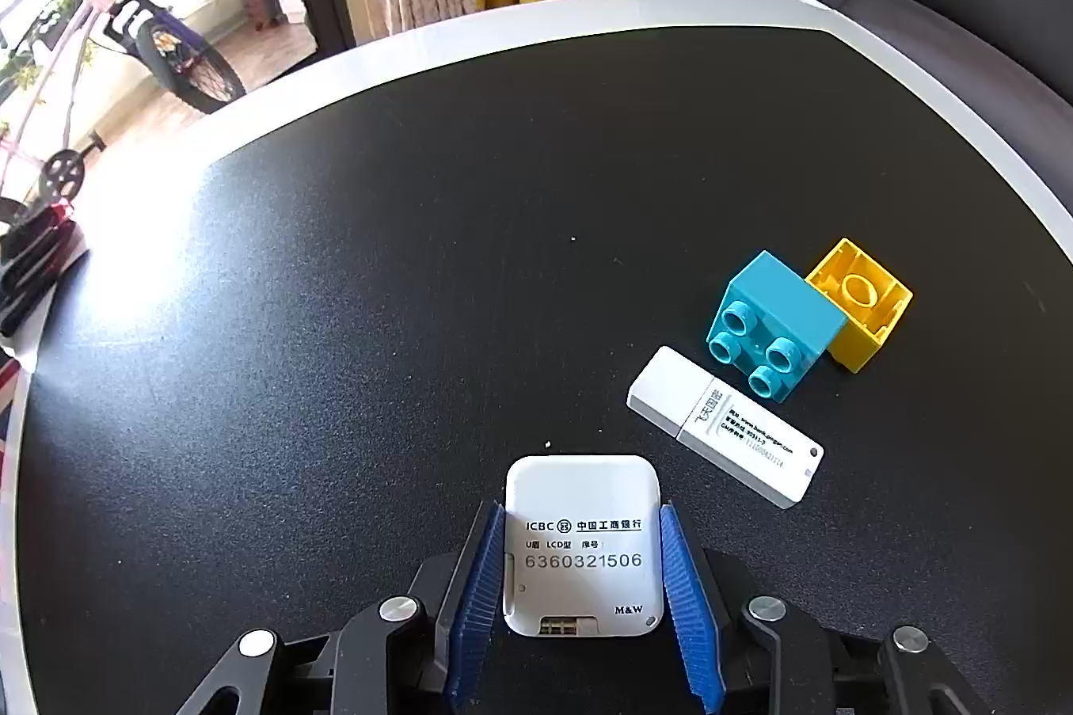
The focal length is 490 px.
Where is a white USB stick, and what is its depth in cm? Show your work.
Pixel: (724, 426)
Edge pixels: (705, 459), (746, 396)
Size in pixels = √((746 - 705)² + (459 - 396)²) = 75 px
Physical size ≈ 2.1 cm
Distance = focal length · physical size / size in pixels = 490 · 2.1 / 75 = 13.7 cm
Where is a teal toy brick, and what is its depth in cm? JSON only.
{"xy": [772, 327], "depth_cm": 12.2}
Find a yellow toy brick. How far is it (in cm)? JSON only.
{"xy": [861, 303], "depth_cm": 13.3}
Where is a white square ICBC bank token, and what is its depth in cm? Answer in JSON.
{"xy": [582, 543], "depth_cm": 11.6}
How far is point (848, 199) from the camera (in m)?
0.187
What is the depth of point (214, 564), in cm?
11.8
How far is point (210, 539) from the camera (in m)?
0.121
